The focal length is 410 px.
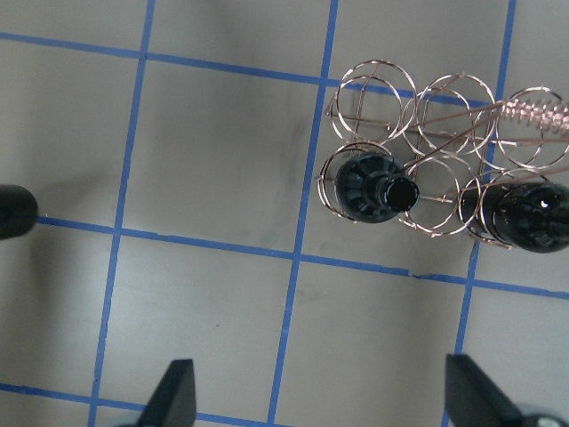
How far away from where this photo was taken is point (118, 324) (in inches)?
22.12

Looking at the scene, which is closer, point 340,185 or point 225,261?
point 340,185

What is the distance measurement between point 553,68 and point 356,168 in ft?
1.205

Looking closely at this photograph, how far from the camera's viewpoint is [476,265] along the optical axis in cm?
56.0

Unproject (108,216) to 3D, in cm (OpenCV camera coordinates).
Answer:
(-24.6, 0.8, 55.6)

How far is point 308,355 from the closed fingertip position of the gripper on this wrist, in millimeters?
428

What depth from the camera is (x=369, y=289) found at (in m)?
0.561

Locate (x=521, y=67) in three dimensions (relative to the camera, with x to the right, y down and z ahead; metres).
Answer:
(0.311, -0.193, 0.550)

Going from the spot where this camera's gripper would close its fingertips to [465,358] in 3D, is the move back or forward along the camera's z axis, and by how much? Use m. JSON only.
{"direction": "back", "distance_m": 0.019}

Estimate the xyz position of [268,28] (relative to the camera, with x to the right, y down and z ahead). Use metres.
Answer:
(-0.029, -0.244, 0.548)

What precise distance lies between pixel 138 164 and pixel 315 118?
246 millimetres

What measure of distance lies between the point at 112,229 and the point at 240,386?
0.277 meters

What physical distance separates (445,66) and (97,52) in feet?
1.533

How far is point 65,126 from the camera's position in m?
0.552

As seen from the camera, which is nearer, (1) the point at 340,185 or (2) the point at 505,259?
(1) the point at 340,185

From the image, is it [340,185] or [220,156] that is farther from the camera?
[220,156]

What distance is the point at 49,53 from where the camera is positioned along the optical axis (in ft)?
1.798

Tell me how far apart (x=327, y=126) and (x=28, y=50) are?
41.4 centimetres

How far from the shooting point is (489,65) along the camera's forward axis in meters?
0.550

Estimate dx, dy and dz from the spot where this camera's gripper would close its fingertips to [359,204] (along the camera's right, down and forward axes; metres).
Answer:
(0.055, -0.066, 0.228)

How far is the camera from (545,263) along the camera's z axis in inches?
22.07

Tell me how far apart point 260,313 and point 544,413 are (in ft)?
1.374

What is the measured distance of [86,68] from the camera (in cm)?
54.9

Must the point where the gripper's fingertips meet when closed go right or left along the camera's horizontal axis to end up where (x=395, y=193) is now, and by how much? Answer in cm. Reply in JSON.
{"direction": "right", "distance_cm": 6.7}

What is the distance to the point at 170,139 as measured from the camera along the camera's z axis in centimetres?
55.3
